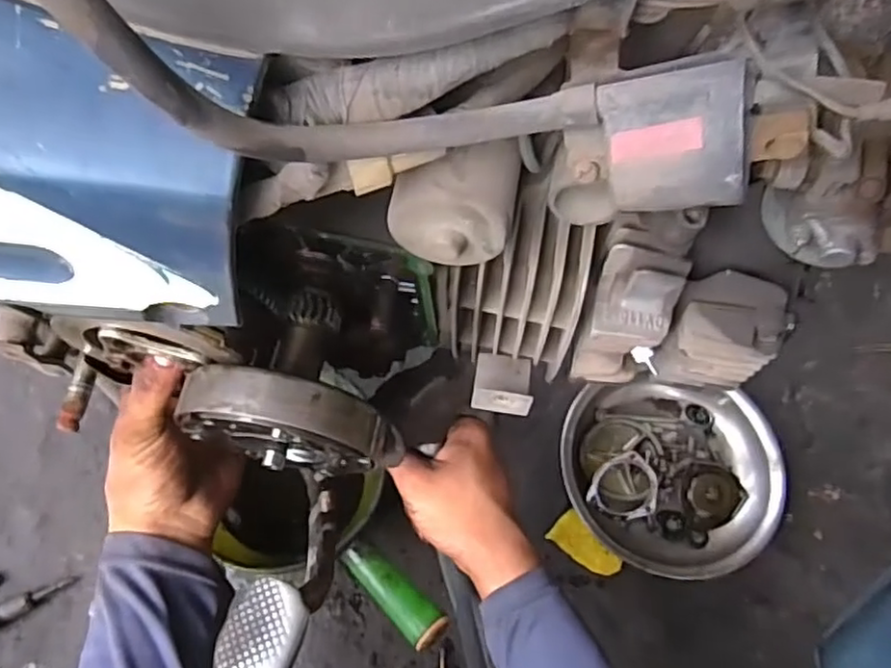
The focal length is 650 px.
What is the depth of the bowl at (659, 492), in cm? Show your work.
Endpoints: (562, 480), (787, 480)
Actual size ~ 22.0 cm
Size in pixels = 787 - 562 = 225 px
Depth = focal length * actual size / size in pixels = 650 * 22.0 / 225 = 63.6 cm
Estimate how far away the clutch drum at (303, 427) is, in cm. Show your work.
Endpoints: (179, 397), (403, 450)
Actual size ~ 11.8 cm
Size in pixels = sqrt((403 - 179)**2 + (450 - 397)**2) = 230 px
Depth = focal length * actual size / size in pixels = 650 * 11.8 / 230 = 33.3 cm
